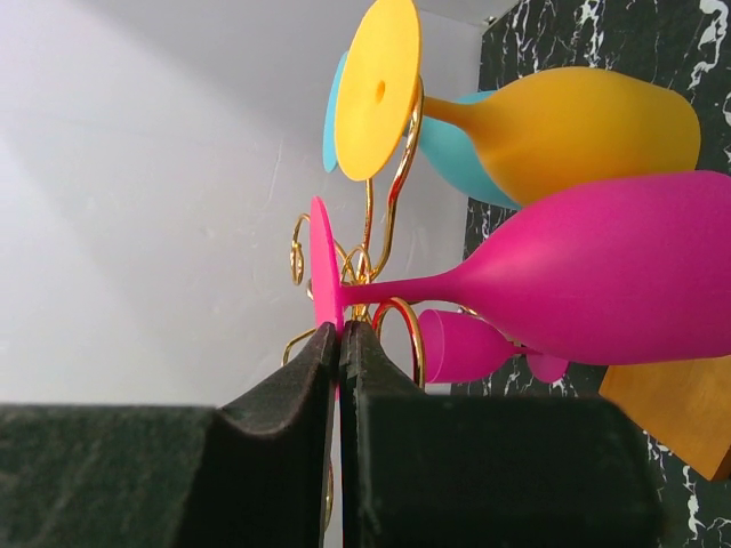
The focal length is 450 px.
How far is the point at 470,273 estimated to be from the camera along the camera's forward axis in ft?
0.572

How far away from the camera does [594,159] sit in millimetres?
215

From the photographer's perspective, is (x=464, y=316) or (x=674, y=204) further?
(x=464, y=316)

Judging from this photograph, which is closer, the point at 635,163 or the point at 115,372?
the point at 635,163

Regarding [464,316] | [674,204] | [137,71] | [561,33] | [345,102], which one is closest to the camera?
[674,204]

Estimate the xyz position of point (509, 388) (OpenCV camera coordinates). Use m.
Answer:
(0.196, 0.150, 0.610)

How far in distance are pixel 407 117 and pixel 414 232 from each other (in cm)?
61.2

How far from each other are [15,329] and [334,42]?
2.044 ft

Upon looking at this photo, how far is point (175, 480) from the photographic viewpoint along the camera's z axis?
30 mm

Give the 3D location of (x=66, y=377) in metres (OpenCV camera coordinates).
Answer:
(-0.416, 0.138, 0.618)

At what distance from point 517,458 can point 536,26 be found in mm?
745

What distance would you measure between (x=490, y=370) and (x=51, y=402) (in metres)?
0.588

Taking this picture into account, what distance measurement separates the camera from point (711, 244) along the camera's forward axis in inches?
5.80

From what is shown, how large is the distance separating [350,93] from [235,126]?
0.521 meters

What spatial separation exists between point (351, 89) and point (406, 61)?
0.172 feet

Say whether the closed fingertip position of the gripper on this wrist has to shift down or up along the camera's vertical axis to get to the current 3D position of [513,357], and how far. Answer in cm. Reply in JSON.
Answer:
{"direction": "down", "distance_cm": 9.1}

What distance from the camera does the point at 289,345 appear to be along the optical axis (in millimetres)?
650

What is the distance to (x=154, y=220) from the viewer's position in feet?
2.114

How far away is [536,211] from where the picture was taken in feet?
0.579

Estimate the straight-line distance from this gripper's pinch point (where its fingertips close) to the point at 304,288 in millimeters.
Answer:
572

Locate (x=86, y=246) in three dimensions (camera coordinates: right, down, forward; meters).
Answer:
(-0.389, -0.045, 0.619)

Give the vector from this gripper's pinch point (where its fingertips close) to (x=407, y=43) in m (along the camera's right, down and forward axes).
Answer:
(0.023, -0.100, 0.010)

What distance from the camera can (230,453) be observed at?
0.040 m

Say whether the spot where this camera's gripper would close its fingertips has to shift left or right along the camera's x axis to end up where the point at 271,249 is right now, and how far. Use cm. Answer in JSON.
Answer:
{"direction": "left", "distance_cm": 13.9}

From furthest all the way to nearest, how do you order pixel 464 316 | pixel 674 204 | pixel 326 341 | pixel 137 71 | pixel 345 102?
1. pixel 137 71
2. pixel 464 316
3. pixel 345 102
4. pixel 674 204
5. pixel 326 341

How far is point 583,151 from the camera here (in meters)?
0.212

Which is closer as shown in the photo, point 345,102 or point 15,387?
point 345,102
